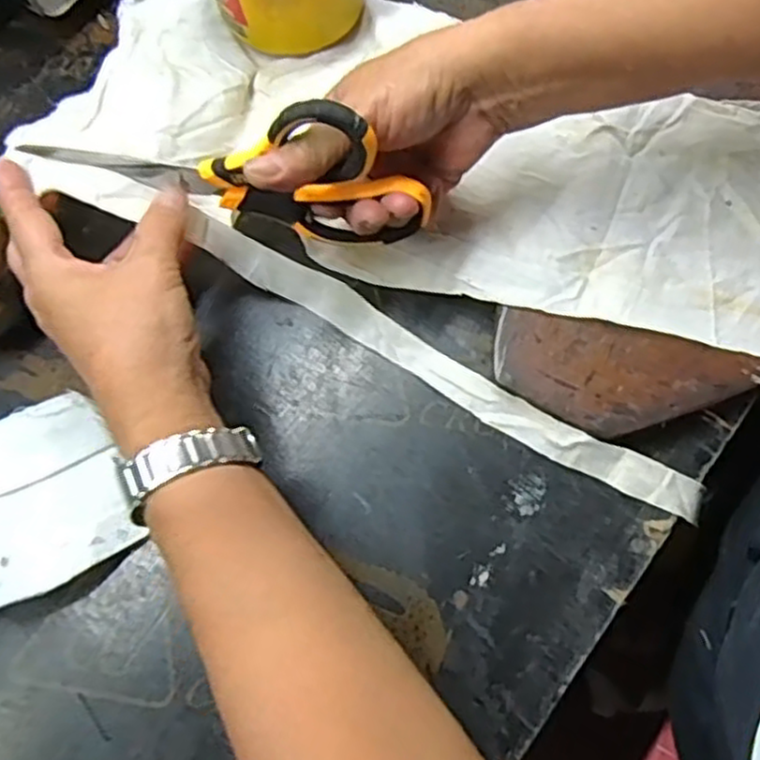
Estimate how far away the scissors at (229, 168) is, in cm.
35.6
